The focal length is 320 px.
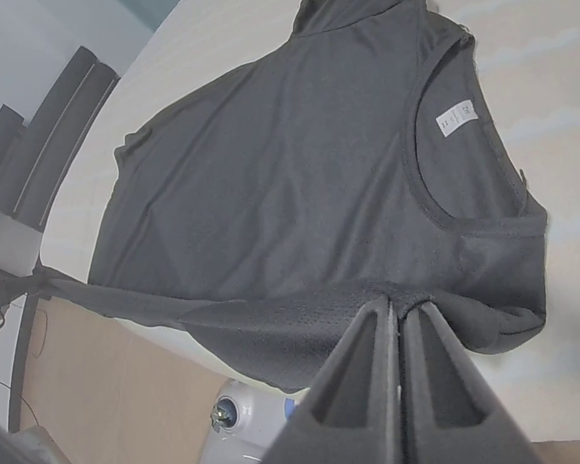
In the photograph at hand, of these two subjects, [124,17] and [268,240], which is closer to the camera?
[268,240]

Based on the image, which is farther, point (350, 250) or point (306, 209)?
point (306, 209)

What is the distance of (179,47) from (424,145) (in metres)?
0.723

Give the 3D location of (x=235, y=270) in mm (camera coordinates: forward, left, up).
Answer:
(306, 49, -35)

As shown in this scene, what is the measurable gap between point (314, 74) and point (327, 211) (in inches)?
6.61

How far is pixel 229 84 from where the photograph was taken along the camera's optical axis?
1.452 feet

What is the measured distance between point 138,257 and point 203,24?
0.575 meters

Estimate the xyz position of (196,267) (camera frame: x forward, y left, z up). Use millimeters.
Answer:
(342, 94, -37)

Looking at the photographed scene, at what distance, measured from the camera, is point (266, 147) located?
0.334 metres

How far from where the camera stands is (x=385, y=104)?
0.256 m

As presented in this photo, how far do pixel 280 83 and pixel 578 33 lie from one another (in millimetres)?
324

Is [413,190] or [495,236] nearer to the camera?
[495,236]

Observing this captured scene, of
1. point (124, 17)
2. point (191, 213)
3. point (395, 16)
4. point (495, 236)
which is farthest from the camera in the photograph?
point (124, 17)

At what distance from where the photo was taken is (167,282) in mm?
368

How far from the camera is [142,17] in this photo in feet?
7.082

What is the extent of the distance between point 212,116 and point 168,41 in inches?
22.93

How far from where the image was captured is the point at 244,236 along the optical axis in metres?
0.311

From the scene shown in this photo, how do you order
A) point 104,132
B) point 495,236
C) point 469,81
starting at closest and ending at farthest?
point 495,236 < point 469,81 < point 104,132

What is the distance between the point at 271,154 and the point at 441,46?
195 mm

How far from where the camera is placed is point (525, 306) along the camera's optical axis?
154 mm

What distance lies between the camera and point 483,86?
20.6 cm

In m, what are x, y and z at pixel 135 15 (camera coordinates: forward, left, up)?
(2.145, 1.330, 1.546)

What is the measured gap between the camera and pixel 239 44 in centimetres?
50.4
